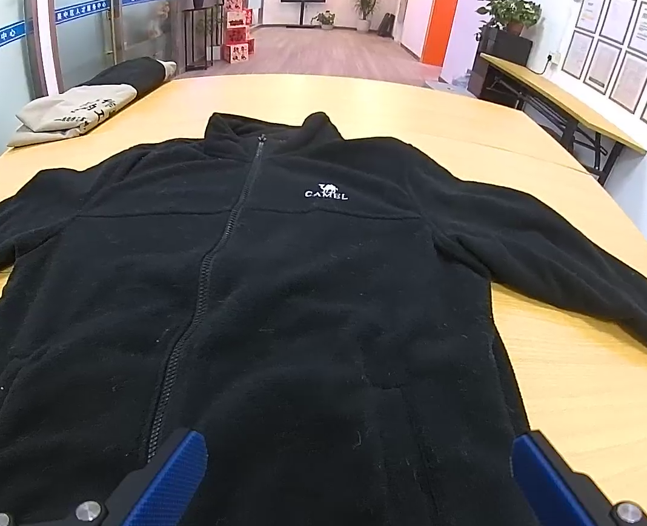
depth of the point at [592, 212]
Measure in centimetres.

39.6 centimeters

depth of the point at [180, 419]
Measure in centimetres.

17.0 centimeters

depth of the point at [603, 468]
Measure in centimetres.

15.2 centimeters

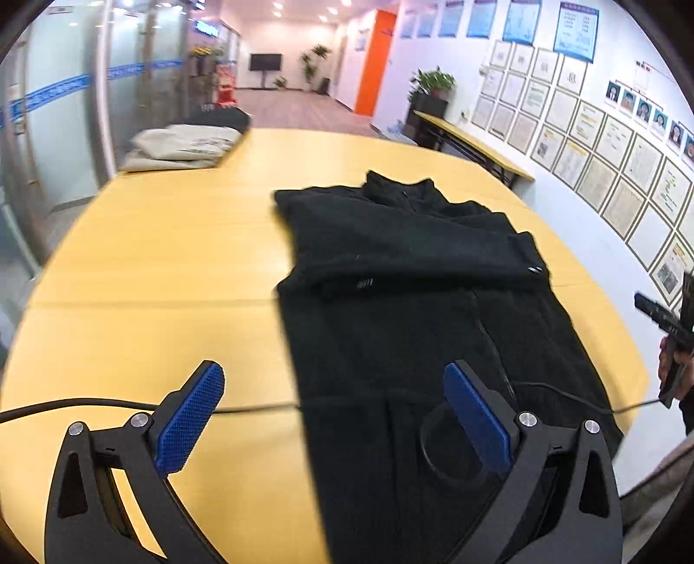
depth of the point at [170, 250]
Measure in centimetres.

31.0 centimeters

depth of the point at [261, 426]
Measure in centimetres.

19.8 centimeters

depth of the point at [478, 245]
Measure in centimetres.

41.2 centimeters

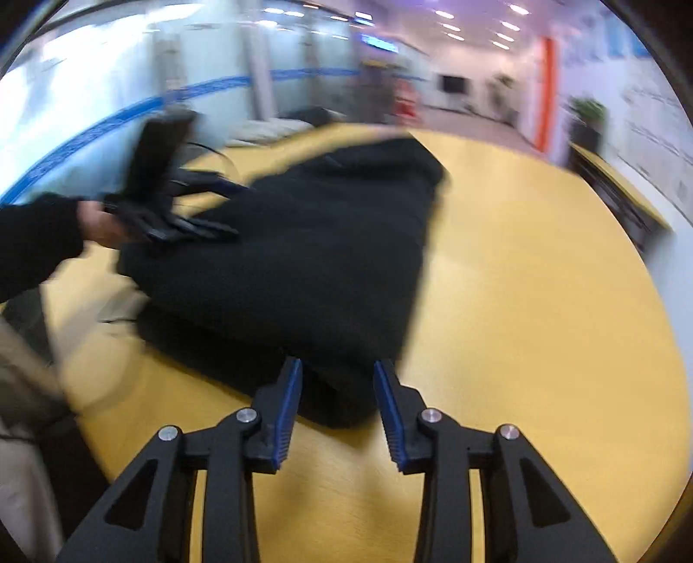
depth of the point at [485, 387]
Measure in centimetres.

20.1 centimeters

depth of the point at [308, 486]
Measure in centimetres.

16.0 centimeters

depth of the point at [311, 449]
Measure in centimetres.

18.0 centimeters

